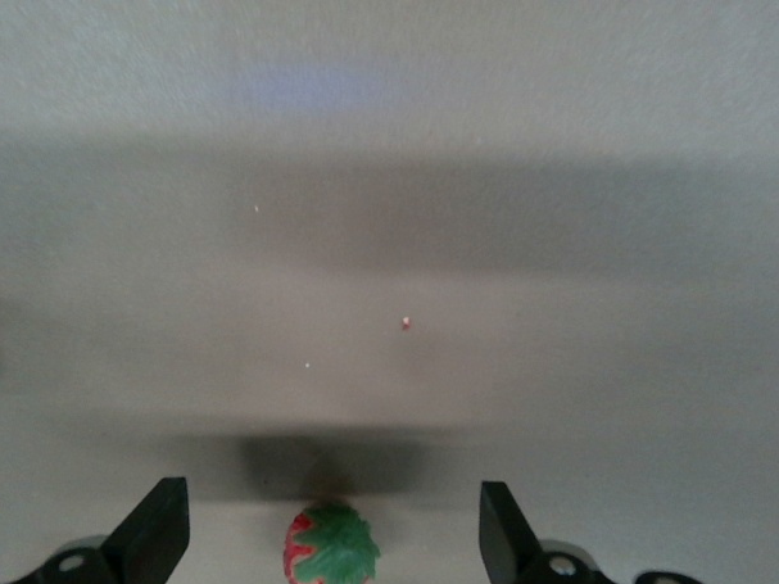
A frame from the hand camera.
(1) What is the depth value of the red strawberry? Use inches. No need to be exact. Return JSON.
Solution: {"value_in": 6}
